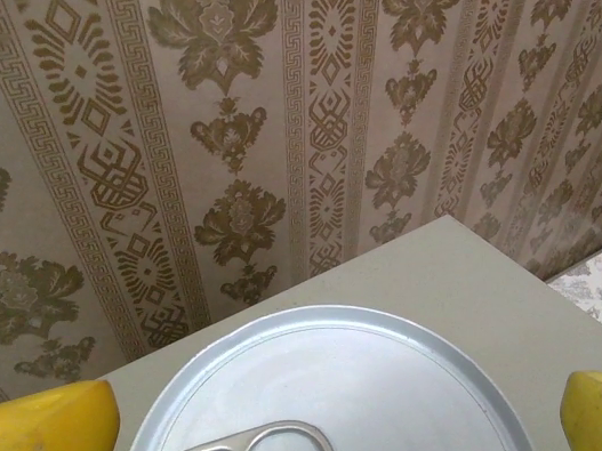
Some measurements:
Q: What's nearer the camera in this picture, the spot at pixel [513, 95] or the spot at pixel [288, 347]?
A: the spot at pixel [288, 347]
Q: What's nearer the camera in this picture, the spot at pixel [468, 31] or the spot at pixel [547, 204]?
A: the spot at pixel [468, 31]
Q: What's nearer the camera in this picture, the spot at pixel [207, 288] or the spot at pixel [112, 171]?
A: the spot at pixel [112, 171]
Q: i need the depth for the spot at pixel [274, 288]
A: About 15.0in from the camera.
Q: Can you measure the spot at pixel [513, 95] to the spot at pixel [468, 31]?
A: I get 3.9in.
